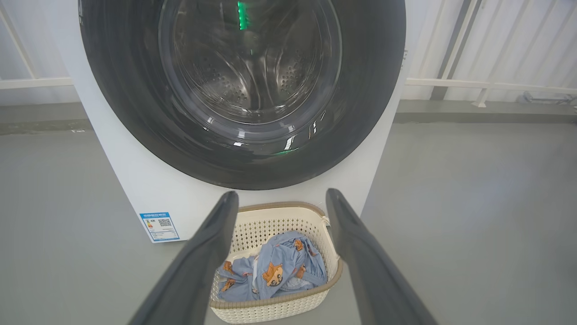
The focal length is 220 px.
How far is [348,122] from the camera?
41.8 cm

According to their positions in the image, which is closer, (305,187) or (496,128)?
(305,187)

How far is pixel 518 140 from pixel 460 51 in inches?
23.41

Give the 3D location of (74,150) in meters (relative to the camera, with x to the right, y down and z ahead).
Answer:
(-0.977, -0.032, 0.984)

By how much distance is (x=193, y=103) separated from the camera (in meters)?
0.417

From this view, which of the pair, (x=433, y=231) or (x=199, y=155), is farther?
(x=433, y=231)

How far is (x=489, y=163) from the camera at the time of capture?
978 millimetres

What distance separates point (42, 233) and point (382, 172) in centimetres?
114.8

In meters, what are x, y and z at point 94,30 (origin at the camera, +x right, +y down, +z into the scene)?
(-0.263, -0.173, 0.289)

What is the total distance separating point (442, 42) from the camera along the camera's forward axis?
1.253 metres

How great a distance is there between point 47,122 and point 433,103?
2.213 metres

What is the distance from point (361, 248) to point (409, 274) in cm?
60.0

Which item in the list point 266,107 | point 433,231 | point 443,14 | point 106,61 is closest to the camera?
point 106,61

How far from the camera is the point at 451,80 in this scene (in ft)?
4.467

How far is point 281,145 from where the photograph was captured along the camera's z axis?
454 millimetres

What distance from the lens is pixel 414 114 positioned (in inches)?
52.69

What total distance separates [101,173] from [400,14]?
1.079m

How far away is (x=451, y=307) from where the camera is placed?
0.480 metres

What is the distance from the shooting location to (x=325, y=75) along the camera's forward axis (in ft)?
1.379

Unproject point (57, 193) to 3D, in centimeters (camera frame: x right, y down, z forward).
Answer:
(-81.0, 12.6, 74.7)

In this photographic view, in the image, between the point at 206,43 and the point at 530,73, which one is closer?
the point at 206,43

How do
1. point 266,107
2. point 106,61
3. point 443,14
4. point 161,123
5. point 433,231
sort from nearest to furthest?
1. point 106,61
2. point 161,123
3. point 266,107
4. point 433,231
5. point 443,14

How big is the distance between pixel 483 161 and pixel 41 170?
1899 mm
